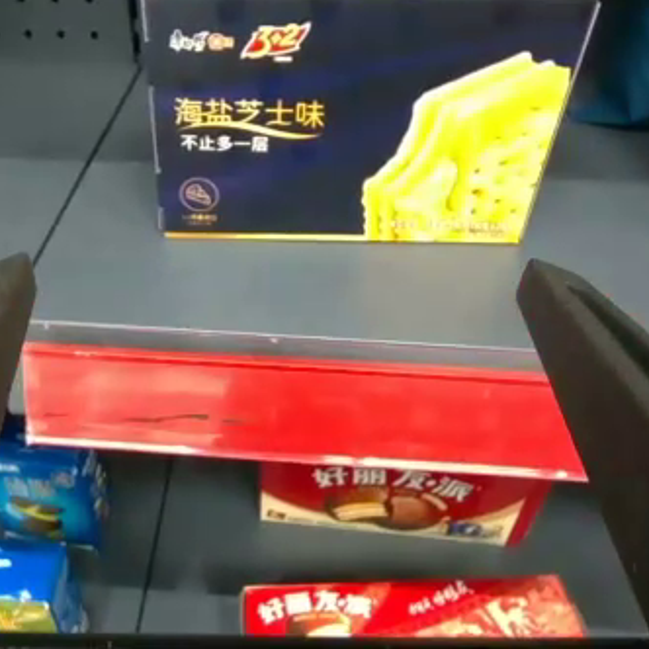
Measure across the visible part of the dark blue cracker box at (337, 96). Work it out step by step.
True size ~ 17.2 cm
Edges: (149, 92), (567, 102)
Apparent size = sqrt((567 - 149)**2 + (102 - 92)**2) = 418 px
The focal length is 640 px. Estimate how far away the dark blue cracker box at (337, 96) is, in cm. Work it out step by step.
Depth = focal length * true size / apparent size = 640 * 17.2 / 418 = 26.3 cm
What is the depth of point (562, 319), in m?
0.108
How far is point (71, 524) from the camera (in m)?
0.598
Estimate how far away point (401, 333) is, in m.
0.255
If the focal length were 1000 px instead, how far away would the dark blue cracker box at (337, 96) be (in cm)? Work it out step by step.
Depth = focal length * true size / apparent size = 1000 * 17.2 / 418 = 41.1 cm
